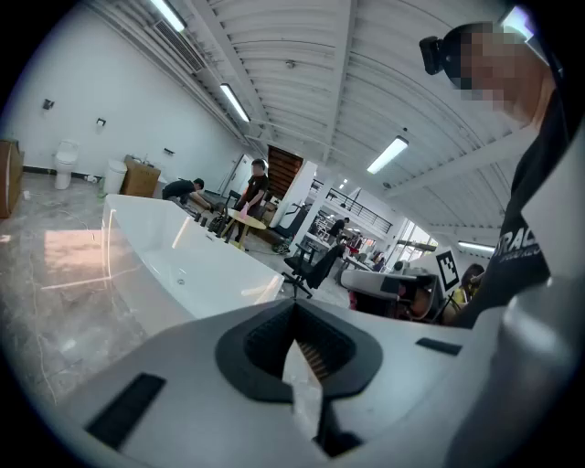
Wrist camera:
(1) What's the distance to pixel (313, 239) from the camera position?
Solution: 3.46 m
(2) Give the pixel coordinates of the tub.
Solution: (211, 275)
